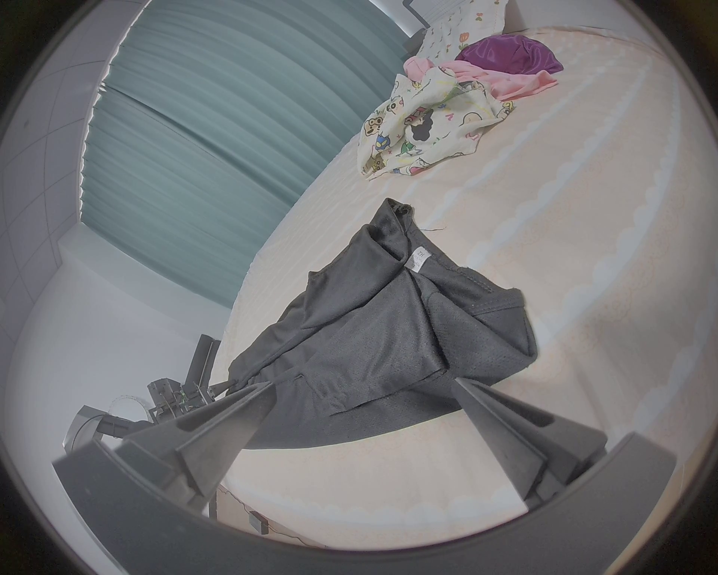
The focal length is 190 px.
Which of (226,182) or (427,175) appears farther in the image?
(226,182)

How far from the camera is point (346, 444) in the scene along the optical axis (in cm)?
14.1

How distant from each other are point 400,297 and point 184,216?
221.5 centimetres

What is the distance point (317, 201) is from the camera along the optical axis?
0.680 m

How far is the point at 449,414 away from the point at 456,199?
0.196 metres

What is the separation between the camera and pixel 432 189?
0.217 m

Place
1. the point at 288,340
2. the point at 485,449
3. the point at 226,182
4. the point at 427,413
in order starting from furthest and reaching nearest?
the point at 226,182
the point at 288,340
the point at 427,413
the point at 485,449

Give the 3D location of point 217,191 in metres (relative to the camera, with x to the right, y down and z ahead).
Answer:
(-1.214, -0.834, 1.339)

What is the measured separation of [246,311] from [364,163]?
2.155ft

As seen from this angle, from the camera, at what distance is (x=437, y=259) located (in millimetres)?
169

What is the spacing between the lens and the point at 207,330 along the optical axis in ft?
6.425

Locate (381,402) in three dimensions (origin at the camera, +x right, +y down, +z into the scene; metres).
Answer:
(0.017, 0.086, 0.133)

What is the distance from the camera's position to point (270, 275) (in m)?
0.656

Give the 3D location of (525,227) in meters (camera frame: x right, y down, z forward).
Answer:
(0.128, -0.047, 0.116)

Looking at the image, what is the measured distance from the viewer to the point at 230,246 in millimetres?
1741

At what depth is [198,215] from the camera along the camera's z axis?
1.438 metres

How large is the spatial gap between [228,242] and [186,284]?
0.956 meters

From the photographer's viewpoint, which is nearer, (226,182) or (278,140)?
(278,140)

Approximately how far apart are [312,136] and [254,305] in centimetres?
132.8

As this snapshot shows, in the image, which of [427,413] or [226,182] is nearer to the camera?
[427,413]

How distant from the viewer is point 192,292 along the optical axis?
201.8 cm

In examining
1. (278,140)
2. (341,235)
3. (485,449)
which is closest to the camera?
(485,449)

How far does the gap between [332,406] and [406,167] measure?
0.330 meters
